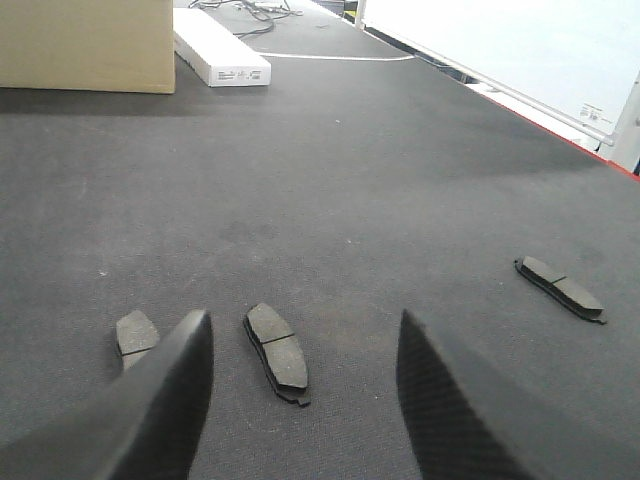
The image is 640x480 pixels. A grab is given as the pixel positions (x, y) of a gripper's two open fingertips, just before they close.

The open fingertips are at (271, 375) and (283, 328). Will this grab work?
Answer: No

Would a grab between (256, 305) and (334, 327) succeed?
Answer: No

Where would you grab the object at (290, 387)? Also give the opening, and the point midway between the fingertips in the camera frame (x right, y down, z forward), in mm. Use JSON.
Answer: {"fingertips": [[247, 358], [306, 342]], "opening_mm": 56, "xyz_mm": [-26, 117, 437]}

